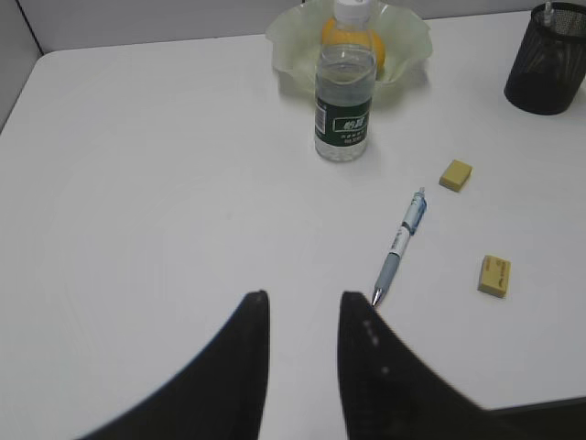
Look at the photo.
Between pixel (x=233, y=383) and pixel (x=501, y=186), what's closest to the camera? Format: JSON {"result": "pixel (x=233, y=383)"}
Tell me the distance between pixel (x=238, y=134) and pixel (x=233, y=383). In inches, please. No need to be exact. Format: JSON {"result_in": 19}
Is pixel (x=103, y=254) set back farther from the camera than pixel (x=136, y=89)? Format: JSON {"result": false}
